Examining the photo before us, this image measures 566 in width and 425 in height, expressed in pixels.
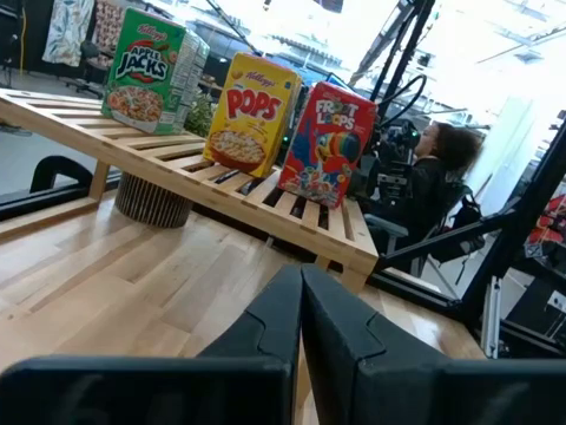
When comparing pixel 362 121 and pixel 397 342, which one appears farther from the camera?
pixel 362 121

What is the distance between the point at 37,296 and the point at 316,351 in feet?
1.232

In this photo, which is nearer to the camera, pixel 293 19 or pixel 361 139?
pixel 361 139

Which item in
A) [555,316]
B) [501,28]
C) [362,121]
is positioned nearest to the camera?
[362,121]

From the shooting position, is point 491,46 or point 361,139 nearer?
point 361,139

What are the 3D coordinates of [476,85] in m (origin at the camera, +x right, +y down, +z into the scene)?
(2.320, -1.519, 4.645)

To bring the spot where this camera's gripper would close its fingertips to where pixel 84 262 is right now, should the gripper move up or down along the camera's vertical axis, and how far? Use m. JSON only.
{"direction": "down", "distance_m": 0.040}

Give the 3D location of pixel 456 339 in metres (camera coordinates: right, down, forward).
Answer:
(0.303, 0.221, 0.672)

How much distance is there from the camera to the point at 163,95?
421 millimetres

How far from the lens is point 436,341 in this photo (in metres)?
0.628

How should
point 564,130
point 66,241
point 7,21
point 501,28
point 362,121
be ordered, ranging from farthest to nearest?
point 501,28
point 7,21
point 564,130
point 66,241
point 362,121

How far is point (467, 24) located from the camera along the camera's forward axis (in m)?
4.464

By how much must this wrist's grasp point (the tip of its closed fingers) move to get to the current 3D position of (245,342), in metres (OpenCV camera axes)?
(-0.012, 0.001, -0.048)

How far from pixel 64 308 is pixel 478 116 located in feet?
17.131

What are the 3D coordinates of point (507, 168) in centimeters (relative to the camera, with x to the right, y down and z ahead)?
(273.1, -53.8, 472.7)

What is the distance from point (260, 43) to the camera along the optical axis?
4751 millimetres

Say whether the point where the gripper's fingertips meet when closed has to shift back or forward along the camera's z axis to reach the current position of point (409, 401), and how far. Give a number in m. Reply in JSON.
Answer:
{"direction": "back", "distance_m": 0.066}

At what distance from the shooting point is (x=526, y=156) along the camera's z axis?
15.223 ft

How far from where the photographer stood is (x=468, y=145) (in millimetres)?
1824

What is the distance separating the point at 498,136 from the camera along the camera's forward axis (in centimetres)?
471.6

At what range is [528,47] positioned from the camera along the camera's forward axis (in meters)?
4.443

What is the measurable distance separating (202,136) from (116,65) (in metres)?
0.196

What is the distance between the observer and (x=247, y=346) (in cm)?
6.0

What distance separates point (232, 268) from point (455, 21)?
495.3 cm

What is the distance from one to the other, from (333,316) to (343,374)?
0.011 meters

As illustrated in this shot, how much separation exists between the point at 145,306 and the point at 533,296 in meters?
3.561

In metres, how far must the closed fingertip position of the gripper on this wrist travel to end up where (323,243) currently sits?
0.209
